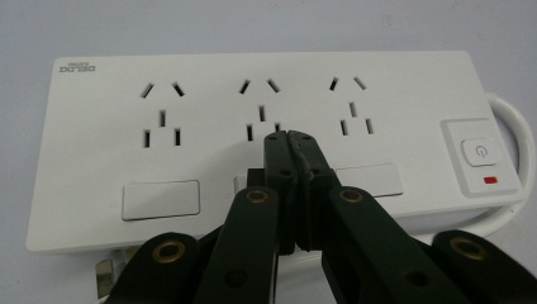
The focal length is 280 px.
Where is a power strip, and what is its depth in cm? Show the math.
Location: (158, 122)
Opposite edges: (39, 156), (500, 135)
Size in the image = sqrt((500 - 39)^2 + (156 - 135)^2) = 461 px
True size: about 20.6 cm
Depth = focal length * true size / size in the image = 280 * 20.6 / 461 = 12.5 cm
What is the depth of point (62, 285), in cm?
11.7
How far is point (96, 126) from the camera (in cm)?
11.6
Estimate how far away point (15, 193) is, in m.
0.127
